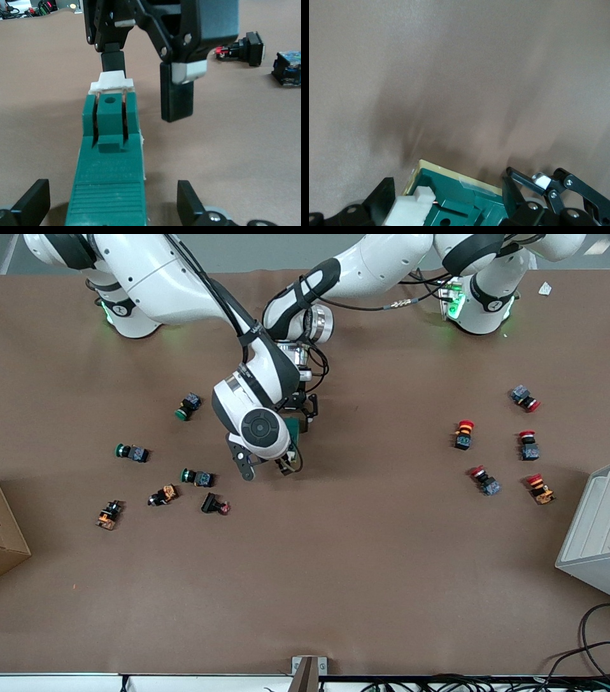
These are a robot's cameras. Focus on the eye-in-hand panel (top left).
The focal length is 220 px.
Query: need to line up on the white lever at (112,82), how much each way
I need it in centimetres. Answer in JSON. Use signs: + is right and up.
Result: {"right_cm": -0.2, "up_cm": 8.3}
Query: would 2cm of forward travel leave the gripper short of the white lever at (112,82)
Answer in JSON.
Result: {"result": true}
Query: Compute the depth of the dark-green block at (108,181) in camera coordinates. I need it in centimetres. Answer in JSON.
Result: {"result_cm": 12.7}
Query: left/right + up/down from the tool axis to the dark-green block at (108,181)
I need it in centimetres. Answer in JSON. Use signs: + is right and up.
Result: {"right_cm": 0.0, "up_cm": 2.4}
